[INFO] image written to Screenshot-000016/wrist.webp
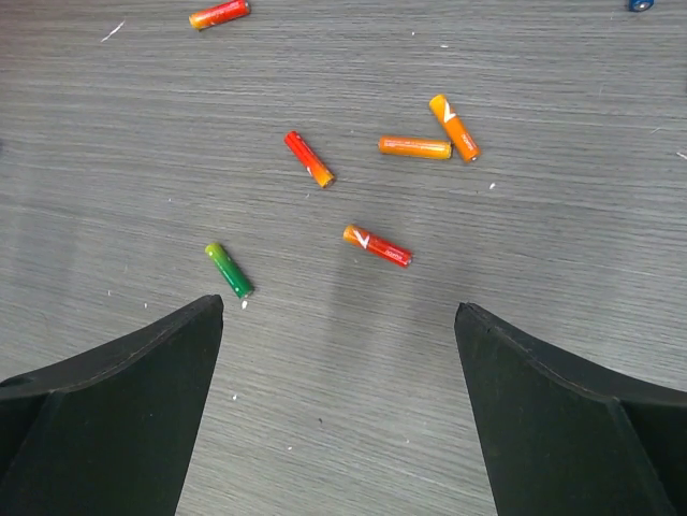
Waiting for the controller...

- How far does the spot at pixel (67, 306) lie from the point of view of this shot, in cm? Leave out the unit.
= 32.2
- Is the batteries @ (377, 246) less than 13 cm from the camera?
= no
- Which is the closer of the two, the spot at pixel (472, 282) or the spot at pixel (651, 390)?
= spot at pixel (651, 390)
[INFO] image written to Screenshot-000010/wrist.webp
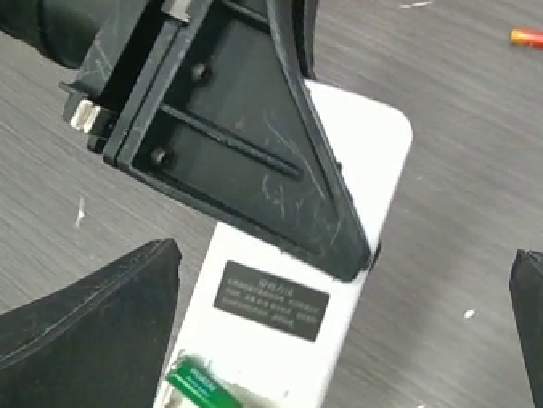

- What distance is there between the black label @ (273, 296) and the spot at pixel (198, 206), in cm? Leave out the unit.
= 4.0
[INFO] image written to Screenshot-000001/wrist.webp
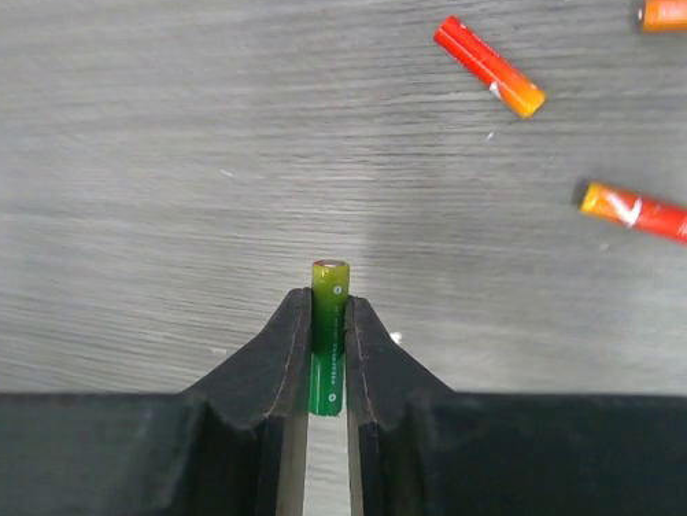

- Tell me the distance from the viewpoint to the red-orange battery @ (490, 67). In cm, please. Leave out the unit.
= 17.3
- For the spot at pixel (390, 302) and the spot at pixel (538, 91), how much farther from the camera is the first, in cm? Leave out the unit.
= 3.7
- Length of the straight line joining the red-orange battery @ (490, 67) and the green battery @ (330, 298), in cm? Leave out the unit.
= 9.5
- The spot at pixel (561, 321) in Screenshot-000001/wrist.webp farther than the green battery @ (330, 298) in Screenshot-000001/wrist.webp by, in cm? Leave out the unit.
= 4.8
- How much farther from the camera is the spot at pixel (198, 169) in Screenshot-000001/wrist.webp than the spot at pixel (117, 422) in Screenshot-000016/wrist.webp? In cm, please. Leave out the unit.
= 14.5
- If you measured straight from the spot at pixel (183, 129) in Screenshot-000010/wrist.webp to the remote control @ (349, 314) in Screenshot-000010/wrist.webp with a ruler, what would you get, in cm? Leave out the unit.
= 8.1
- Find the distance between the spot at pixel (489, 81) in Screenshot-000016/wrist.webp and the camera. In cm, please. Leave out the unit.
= 24.4
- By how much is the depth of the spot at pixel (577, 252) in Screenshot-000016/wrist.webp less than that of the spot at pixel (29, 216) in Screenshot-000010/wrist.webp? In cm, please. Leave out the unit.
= 25.0
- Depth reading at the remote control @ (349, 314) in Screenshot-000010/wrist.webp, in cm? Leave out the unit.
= 20.7
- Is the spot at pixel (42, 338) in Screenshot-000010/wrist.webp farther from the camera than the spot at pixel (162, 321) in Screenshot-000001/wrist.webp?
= no
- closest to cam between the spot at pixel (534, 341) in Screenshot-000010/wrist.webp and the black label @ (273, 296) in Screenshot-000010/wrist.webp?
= spot at pixel (534, 341) in Screenshot-000010/wrist.webp
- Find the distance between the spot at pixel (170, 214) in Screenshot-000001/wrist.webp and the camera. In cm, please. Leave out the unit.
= 23.5
